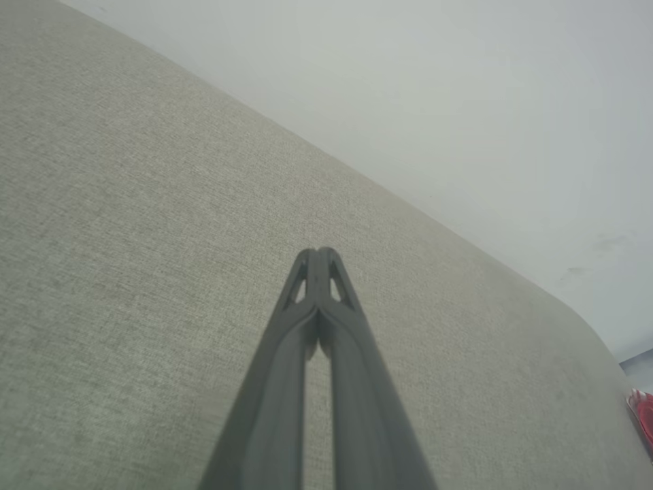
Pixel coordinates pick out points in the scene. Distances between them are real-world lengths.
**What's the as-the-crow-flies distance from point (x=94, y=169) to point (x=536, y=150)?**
701 mm

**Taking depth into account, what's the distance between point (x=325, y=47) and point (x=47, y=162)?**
472 mm

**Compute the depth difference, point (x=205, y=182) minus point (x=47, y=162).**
66 mm

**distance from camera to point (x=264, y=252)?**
251 mm

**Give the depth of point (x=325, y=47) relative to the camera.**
541 mm

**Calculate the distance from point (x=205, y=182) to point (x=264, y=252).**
76 mm

